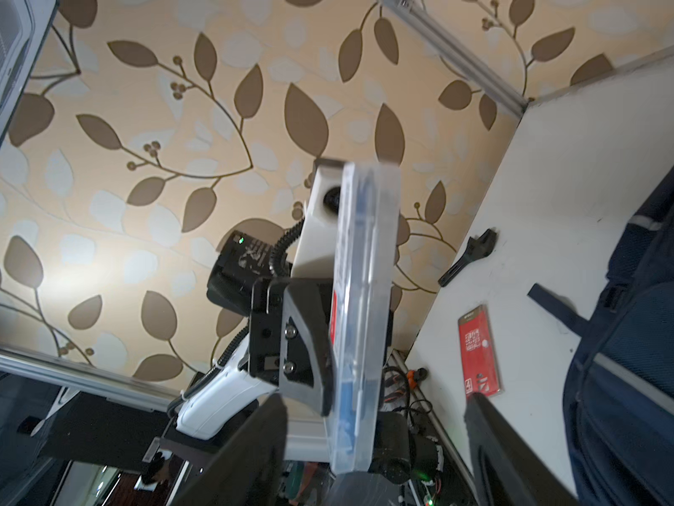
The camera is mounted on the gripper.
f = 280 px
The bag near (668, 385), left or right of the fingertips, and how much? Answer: My estimate is 24.2 centimetres to the right.
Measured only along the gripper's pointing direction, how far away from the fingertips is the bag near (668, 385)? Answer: 9.5 centimetres more.
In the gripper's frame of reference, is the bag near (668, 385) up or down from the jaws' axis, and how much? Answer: Move 11.3 centimetres down.
